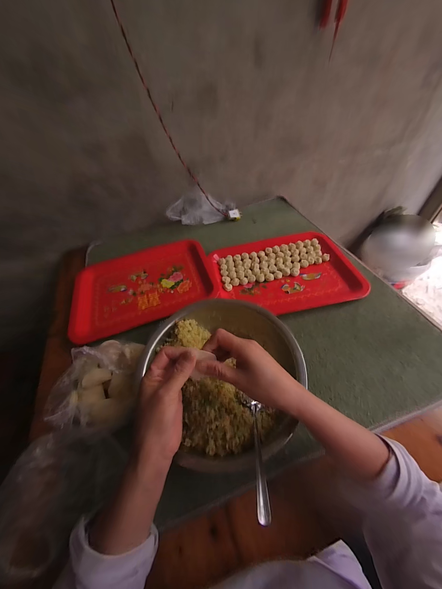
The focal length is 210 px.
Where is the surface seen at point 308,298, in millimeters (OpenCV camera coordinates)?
(217, 9, 527)

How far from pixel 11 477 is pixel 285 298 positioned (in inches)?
22.67

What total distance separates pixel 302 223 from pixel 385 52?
1.779ft

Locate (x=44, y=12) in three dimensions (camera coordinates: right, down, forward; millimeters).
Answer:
(-341, -543, 410)

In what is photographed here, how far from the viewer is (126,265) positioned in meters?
0.659

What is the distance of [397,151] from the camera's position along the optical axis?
2.948ft

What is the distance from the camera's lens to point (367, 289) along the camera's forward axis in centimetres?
50.8

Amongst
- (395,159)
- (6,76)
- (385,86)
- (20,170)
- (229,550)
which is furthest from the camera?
(395,159)

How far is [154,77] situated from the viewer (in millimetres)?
526

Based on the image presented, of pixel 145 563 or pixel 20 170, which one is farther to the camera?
pixel 20 170

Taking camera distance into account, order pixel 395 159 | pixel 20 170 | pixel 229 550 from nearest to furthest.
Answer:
pixel 229 550, pixel 20 170, pixel 395 159

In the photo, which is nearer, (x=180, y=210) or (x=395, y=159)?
(x=180, y=210)

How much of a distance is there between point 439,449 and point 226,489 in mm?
339

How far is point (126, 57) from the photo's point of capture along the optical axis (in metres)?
0.483

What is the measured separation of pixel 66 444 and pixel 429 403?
61.1cm

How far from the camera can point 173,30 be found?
0.479m

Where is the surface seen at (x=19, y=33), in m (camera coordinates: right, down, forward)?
(-0.395, -0.510, 0.417)

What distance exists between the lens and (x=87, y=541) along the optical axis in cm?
22.8

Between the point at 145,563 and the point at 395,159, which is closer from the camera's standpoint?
the point at 145,563

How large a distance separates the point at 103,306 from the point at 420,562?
2.139 ft

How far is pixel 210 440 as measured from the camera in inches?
12.23

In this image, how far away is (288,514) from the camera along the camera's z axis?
0.294 meters

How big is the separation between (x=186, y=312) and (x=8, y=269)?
723 millimetres
